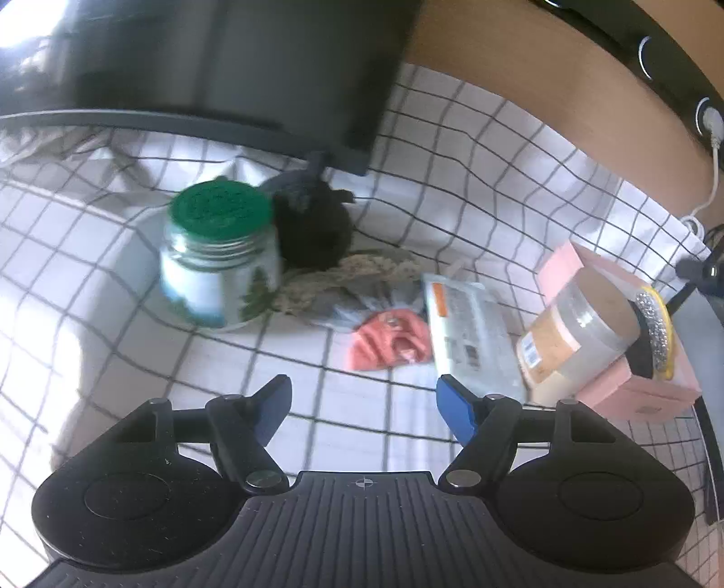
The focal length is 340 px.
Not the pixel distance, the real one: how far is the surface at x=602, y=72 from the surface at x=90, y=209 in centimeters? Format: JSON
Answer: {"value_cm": 52.3}
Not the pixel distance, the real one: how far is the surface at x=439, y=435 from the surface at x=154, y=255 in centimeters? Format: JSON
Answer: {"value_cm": 23.5}
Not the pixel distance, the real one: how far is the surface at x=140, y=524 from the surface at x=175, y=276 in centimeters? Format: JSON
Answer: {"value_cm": 16.2}
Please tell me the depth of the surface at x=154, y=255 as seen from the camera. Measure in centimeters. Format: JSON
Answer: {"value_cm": 20.9}
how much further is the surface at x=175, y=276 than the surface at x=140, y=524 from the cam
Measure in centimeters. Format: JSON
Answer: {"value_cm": 13.7}
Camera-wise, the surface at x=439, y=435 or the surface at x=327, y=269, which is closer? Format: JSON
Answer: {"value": "surface at x=439, y=435"}
